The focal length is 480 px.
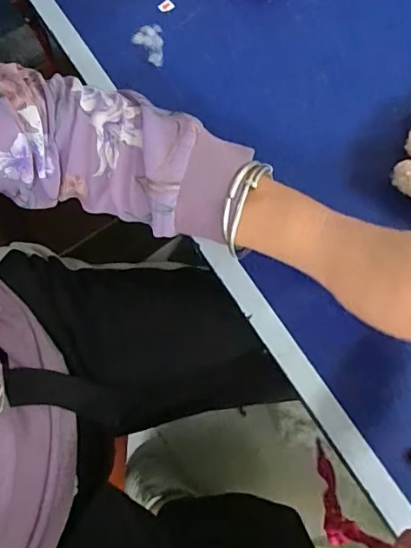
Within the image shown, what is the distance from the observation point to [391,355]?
1.247 ft

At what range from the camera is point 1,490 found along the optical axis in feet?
1.230

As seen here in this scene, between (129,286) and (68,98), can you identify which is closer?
(68,98)

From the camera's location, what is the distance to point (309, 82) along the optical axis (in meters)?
0.408

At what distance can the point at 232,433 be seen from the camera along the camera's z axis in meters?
0.907

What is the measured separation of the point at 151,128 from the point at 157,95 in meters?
0.084

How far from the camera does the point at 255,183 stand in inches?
12.47

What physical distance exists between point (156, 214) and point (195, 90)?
0.136 meters

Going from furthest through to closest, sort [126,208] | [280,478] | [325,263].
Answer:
[280,478] → [126,208] → [325,263]

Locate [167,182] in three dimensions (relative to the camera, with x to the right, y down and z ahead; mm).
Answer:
(-27, -63, 315)

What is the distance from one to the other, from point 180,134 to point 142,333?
226mm

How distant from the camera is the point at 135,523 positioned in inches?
20.00

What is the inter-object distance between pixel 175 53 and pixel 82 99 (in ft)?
0.392

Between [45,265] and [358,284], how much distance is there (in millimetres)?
337

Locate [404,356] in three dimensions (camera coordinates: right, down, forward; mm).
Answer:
(136, 52, 378)

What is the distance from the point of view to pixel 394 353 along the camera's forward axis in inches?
14.95

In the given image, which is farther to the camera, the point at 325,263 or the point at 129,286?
the point at 129,286

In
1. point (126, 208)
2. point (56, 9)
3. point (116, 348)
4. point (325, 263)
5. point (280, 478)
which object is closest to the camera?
point (325, 263)

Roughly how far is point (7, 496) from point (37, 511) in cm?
4.4

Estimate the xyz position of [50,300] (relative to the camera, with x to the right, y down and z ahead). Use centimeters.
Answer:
(-16.1, 2.5, 49.0)

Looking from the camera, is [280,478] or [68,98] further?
[280,478]

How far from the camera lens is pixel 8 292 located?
456mm

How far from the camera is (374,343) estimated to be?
383 mm
